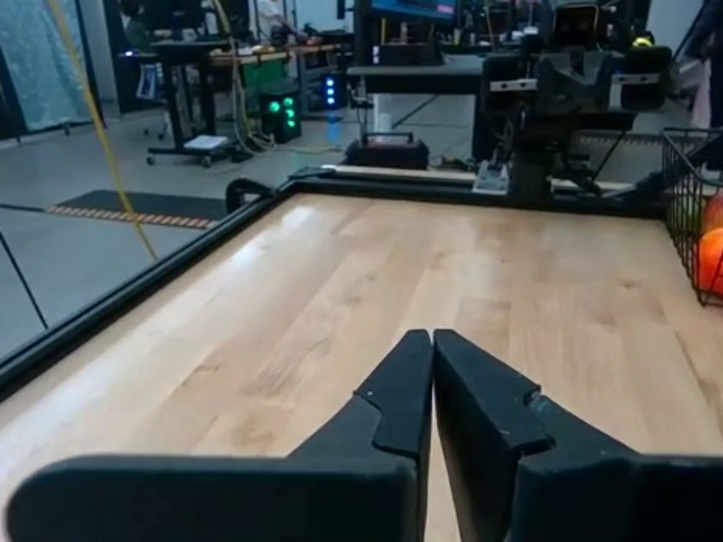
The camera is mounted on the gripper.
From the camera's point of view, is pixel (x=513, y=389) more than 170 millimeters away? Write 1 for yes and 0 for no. 0
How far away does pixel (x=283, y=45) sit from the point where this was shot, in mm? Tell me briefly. Somewhere near 4969 millimeters.
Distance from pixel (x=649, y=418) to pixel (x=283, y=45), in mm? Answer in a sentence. I get 5267 millimeters.
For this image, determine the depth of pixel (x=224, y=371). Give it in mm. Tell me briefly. Roughly 399 millimeters from the viewpoint.
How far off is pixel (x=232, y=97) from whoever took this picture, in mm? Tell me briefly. 4883 millimeters.
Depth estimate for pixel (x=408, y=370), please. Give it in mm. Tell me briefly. Estimated at 84 millimeters.
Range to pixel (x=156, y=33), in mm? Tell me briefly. Roughly 4359 millimeters from the viewpoint.
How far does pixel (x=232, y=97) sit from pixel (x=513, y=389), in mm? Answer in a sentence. They're about 5246 millimeters apart.
